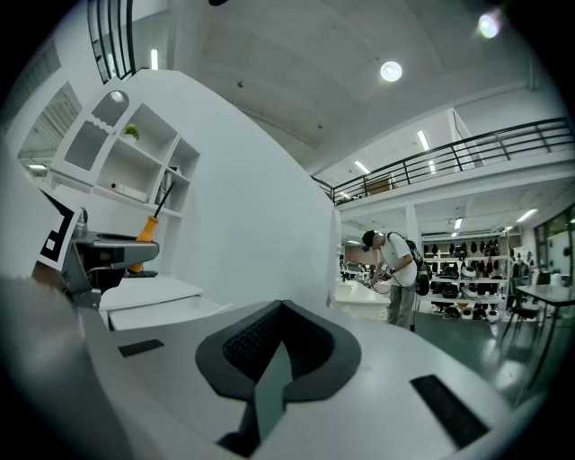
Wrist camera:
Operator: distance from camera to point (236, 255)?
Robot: Depth: 1.40 metres.
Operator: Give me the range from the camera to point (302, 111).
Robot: About 3.72 metres from the camera.
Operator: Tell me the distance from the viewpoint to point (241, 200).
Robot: Point (241, 200) sits about 1.48 metres away.
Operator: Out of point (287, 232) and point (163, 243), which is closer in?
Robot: Point (163, 243) is nearer.
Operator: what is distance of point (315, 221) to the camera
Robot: Roughly 2.13 metres from the viewpoint.
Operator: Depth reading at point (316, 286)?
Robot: 2.01 metres, roughly.
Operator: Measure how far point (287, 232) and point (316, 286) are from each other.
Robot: I get 0.99 metres.
